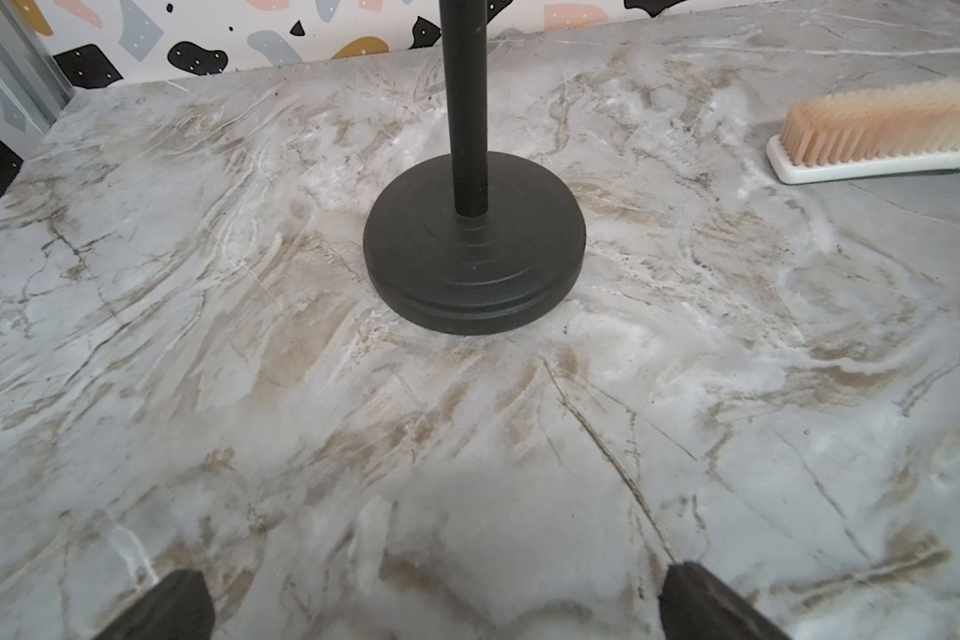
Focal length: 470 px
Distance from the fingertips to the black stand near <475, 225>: 0.166 m.
